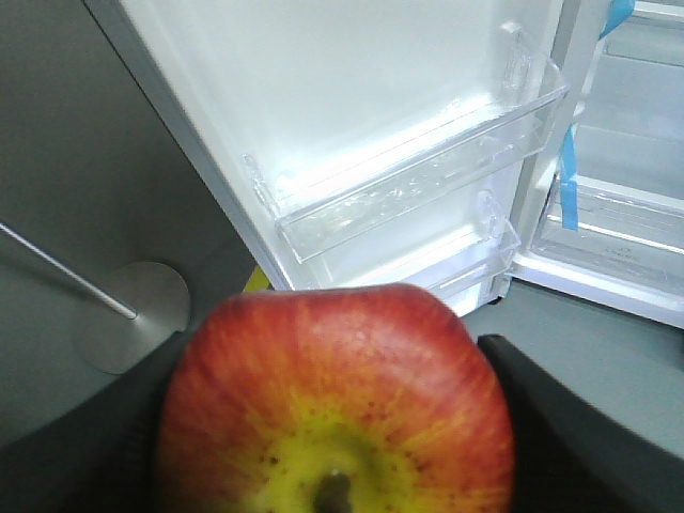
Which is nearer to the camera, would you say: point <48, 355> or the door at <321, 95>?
Closer: the door at <321, 95>
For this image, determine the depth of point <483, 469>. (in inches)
The camera is 2.7 inches from point <483, 469>.
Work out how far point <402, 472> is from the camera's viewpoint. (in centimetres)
That's 8.6 centimetres.
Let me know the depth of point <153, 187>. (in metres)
1.448 metres.
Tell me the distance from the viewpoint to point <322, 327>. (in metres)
Roughly 0.090 metres.
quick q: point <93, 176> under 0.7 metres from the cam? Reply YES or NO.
NO
